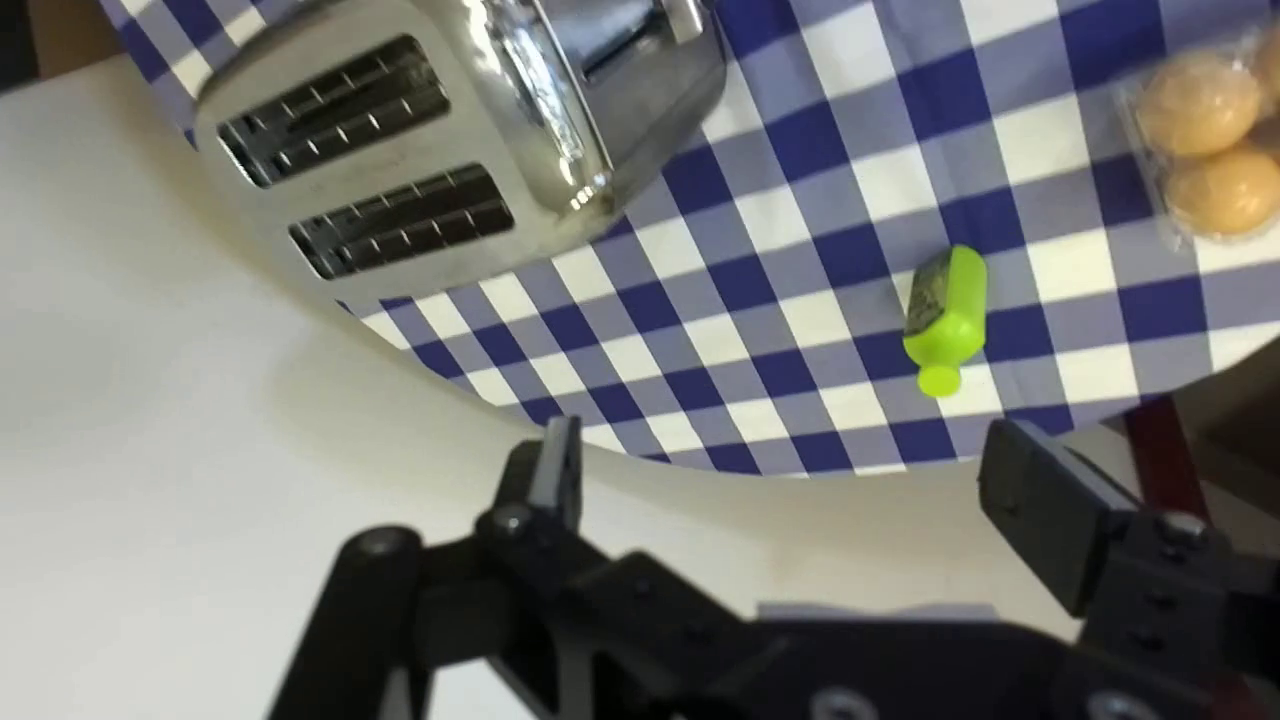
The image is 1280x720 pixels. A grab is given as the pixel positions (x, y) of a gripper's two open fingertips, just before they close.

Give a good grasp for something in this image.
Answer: [[904, 377], [988, 330]]

